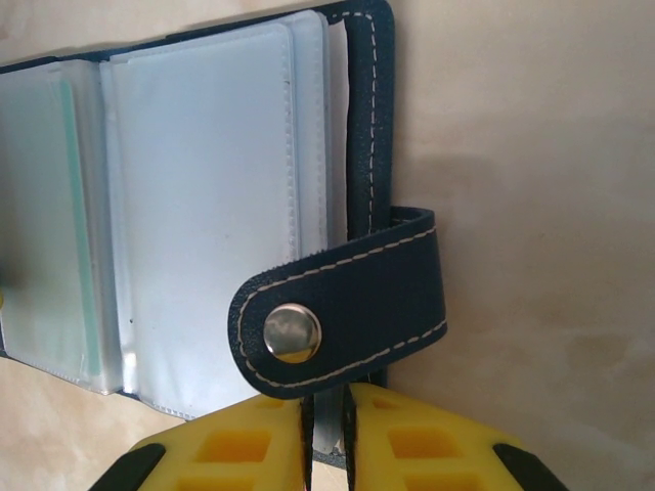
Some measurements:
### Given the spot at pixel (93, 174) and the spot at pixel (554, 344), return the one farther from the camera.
The spot at pixel (93, 174).

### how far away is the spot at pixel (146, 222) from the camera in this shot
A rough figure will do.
4 inches.

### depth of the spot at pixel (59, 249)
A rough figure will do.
5 inches.

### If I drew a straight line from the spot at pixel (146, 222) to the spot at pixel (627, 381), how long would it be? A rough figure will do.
4 inches.

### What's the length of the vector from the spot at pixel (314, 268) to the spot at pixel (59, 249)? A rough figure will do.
4 inches.

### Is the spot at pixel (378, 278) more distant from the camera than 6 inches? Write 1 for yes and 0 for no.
0

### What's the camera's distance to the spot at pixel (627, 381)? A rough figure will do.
3 inches.

